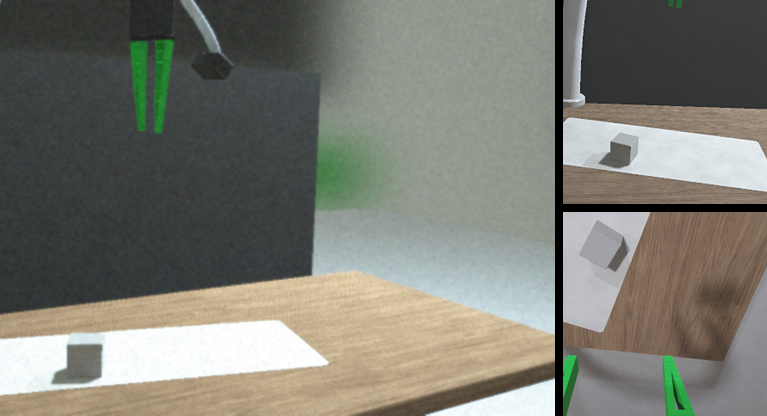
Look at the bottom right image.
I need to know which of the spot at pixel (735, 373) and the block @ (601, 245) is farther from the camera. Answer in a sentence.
That would be the spot at pixel (735, 373).

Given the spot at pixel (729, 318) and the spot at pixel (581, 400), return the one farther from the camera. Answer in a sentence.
The spot at pixel (581, 400) is further away.

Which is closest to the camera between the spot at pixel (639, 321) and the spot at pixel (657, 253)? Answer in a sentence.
I'd say the spot at pixel (657, 253).

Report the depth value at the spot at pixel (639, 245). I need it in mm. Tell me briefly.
About 420 millimeters.

